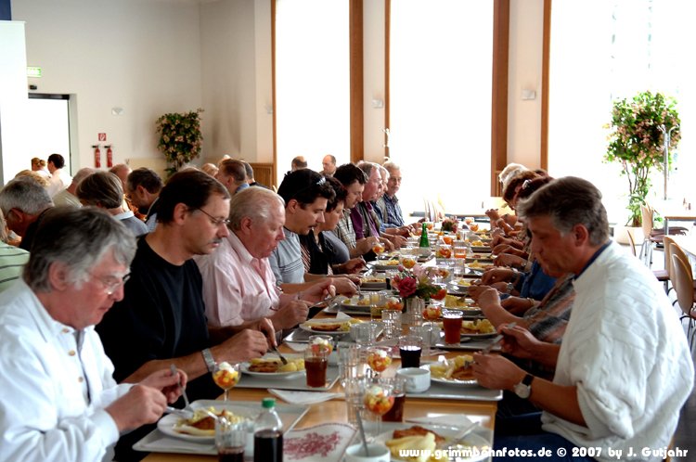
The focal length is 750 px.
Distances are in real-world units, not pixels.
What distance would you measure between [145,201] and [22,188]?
7.61 feet

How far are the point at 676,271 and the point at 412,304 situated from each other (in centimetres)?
296

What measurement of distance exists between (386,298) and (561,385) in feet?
4.38

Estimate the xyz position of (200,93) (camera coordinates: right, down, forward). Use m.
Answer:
(-2.97, -2.78, 15.19)

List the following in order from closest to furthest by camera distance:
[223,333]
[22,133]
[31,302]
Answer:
[31,302]
[223,333]
[22,133]

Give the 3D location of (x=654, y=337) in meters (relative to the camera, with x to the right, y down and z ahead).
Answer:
(0.88, 0.31, 2.17)

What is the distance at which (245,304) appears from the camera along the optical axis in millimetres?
3389

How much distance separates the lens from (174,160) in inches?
569

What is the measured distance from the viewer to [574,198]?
2.41 m

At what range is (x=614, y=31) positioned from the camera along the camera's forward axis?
39.1 ft

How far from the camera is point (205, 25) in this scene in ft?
49.1

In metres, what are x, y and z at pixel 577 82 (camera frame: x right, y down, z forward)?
(3.68, -2.39, 12.06)

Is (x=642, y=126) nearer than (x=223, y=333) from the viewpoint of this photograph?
No

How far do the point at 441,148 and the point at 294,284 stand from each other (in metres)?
9.20

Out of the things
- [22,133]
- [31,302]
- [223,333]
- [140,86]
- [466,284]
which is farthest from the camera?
[140,86]

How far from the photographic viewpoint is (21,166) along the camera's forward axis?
29.3ft

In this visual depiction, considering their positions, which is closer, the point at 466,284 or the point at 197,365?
the point at 197,365

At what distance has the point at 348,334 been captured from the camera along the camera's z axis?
10.1ft

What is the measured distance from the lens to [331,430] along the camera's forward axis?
1975mm

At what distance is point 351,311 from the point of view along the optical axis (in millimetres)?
3654

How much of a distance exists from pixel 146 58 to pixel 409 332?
488 inches

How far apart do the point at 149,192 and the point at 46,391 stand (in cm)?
535

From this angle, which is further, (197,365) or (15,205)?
(15,205)
